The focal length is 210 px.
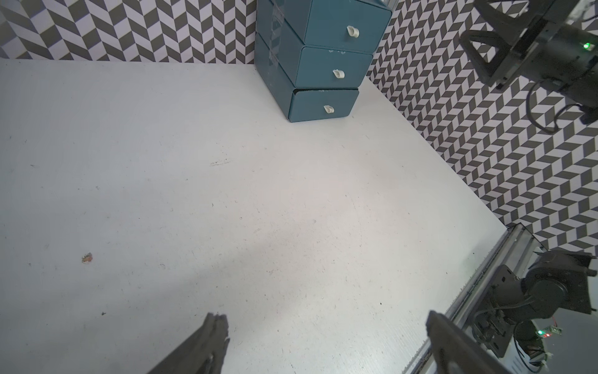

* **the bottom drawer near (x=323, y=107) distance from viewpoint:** 52.1cm.
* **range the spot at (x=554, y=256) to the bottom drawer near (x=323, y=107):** 50.4cm.
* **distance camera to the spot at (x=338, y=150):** 51.4cm.
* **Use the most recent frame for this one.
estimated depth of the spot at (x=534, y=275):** 32.4cm.
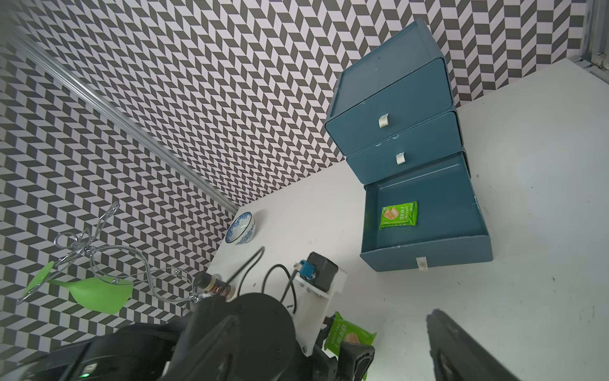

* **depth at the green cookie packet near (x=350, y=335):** 28.8cm.
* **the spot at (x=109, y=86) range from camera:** 66.1cm.
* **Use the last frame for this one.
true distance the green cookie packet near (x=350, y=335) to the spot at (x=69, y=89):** 97.8cm.
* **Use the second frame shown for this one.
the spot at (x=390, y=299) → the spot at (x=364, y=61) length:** 41.4cm.
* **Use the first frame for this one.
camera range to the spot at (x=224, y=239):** 31.5cm.
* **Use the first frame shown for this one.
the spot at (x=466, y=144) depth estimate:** 64.7cm.
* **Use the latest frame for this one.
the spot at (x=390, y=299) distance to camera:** 33.8cm.
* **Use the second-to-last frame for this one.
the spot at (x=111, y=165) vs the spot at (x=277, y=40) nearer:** The spot at (x=111, y=165).
